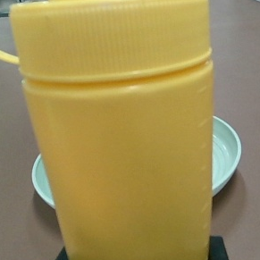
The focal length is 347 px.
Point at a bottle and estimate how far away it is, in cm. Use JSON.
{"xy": [120, 135], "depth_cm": 8.0}
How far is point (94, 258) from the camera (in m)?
0.099
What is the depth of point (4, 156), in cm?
40.3
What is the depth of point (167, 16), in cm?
7.5
